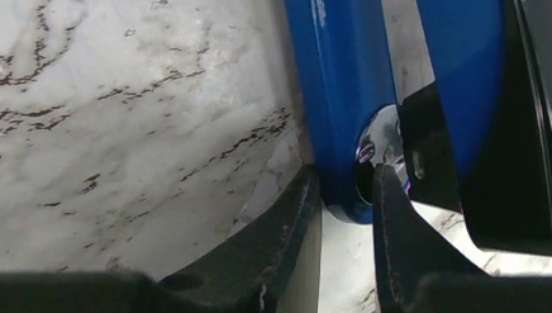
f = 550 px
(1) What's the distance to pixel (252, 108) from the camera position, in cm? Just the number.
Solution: 14.0
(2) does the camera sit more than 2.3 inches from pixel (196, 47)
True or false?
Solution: True
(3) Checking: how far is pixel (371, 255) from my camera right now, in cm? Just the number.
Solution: 17.7
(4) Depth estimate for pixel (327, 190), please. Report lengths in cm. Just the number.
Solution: 14.6
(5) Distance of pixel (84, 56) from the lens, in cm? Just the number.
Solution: 11.7
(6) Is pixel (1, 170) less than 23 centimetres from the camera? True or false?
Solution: True
